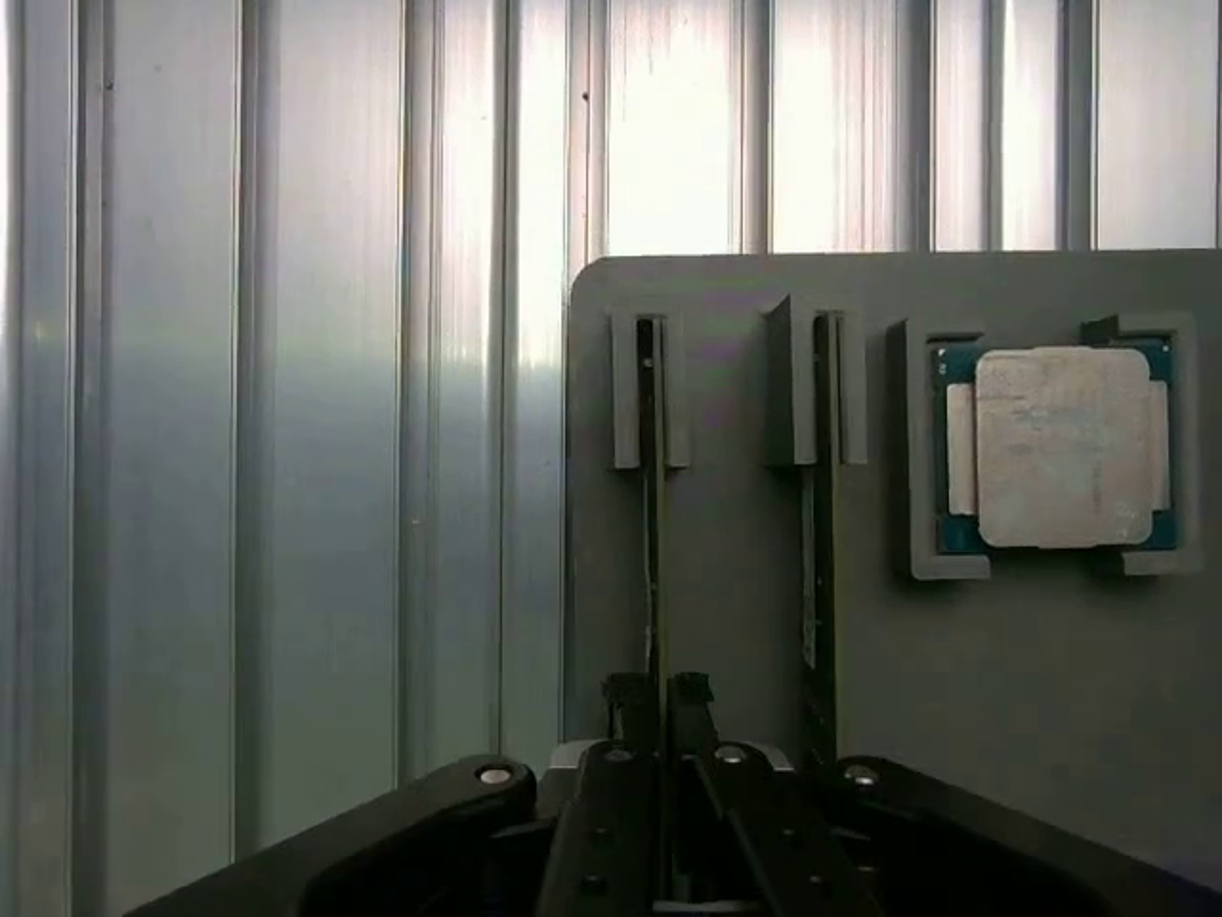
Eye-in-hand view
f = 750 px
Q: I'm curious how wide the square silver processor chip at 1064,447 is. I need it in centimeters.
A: 4.2 cm
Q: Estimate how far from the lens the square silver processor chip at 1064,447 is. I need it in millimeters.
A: 160 mm
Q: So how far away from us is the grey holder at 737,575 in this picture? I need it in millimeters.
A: 173 mm
